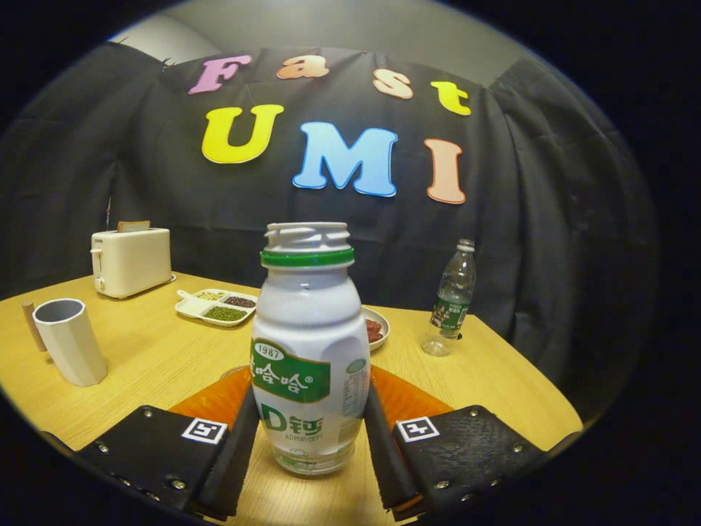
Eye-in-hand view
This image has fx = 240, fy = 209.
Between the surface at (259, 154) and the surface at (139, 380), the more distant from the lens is the surface at (259, 154).
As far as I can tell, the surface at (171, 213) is 70.9 centimeters from the camera.
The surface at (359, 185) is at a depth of 75.2 centimeters.
